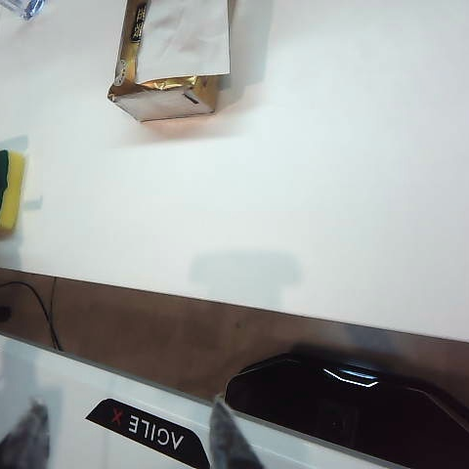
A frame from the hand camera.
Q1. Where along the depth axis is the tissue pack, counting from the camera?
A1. Approx. 40.7 cm

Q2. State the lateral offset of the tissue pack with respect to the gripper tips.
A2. Right 0.6 cm

